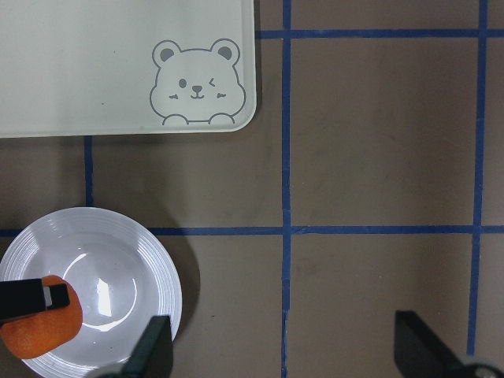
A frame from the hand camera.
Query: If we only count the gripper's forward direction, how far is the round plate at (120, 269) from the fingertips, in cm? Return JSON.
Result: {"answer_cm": 28.8}
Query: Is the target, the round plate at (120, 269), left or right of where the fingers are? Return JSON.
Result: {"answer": "left"}
